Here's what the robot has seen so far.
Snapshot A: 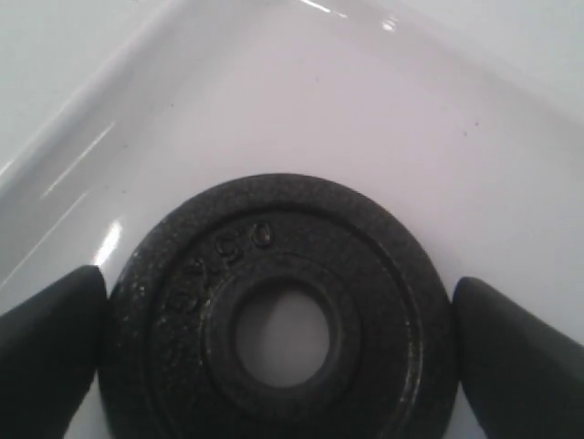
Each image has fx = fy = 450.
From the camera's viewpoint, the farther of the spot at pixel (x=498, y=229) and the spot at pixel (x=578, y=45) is the spot at pixel (x=578, y=45).
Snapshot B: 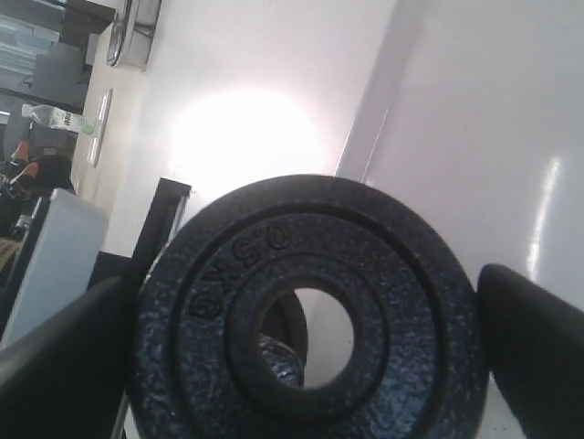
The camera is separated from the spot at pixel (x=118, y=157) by 36.3 inches.
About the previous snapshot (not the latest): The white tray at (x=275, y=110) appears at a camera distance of 6.0 inches.
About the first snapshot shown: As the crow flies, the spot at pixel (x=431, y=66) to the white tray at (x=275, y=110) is 2.3 inches.
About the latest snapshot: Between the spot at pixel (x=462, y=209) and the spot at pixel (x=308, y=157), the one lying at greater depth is the spot at pixel (x=308, y=157).
